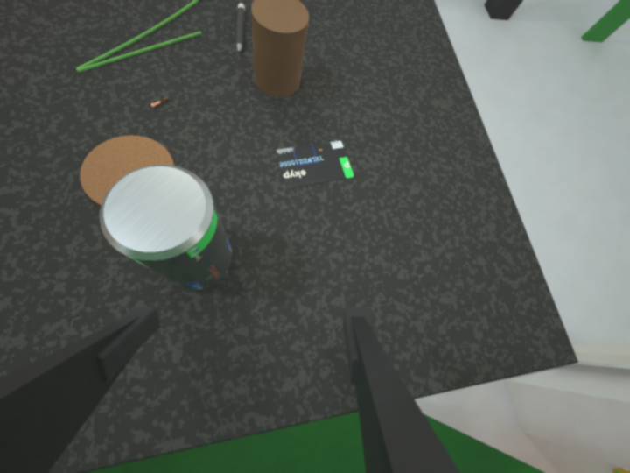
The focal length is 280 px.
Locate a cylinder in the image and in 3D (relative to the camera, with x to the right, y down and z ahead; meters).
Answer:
(278, 45), at (-0.039, -0.207, 0.307)

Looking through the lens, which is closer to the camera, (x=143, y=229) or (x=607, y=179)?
(x=143, y=229)

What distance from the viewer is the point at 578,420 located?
0.901m

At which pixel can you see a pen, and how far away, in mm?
[240,27], 390 mm

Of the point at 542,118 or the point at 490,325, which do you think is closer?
the point at 490,325

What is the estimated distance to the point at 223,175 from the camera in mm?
324

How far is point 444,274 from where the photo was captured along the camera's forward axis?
0.329 metres

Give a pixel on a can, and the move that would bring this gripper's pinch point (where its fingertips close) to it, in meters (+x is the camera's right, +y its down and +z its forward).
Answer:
(167, 225), offset (-0.062, -0.041, 0.052)

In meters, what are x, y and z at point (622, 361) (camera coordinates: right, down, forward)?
(1.040, 0.422, 0.961)

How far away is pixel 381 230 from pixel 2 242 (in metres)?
0.377

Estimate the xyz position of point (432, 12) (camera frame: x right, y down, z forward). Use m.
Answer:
(0.203, -0.386, 0.491)

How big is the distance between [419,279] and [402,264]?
2.5 centimetres

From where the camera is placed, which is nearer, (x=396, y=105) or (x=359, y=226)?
(x=359, y=226)

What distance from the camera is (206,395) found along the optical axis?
0.251 metres

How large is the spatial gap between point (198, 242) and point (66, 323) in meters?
0.180

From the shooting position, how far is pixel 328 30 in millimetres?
432

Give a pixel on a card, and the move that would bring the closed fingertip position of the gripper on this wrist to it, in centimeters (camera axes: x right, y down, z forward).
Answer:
(314, 164), offset (2.7, -12.3, 22.8)

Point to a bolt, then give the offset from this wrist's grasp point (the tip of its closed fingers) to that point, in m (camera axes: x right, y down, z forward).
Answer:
[158, 102], offset (-0.158, -0.193, 0.216)

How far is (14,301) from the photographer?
0.251 metres

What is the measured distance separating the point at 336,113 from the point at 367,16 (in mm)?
213

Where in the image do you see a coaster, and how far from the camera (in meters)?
(119, 162), 0.304 meters

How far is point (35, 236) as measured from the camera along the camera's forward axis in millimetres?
271

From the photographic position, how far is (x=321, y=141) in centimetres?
36.2
